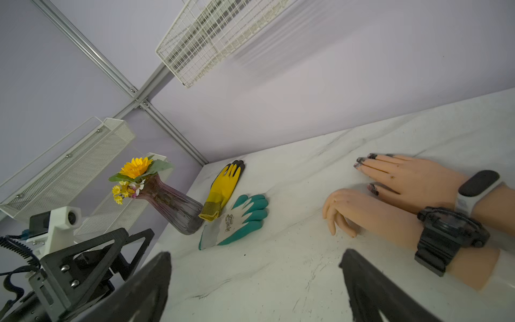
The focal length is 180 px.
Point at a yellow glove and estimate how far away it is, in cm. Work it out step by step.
Position in the image: (224, 183)
Edge pixels: (206, 220), (236, 160)
Size in the image = √((236 - 206)² + (220 - 160)²) = 67 px
Physical size ≈ 22.5 cm
Distance = focal length × physical size / size in the image = 180 × 22.5 / 67 = 60.4 cm
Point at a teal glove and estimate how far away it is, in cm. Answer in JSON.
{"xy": [233, 225], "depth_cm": 47.4}
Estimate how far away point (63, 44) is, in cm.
61.3
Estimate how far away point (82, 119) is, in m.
0.623
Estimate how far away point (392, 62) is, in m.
0.367
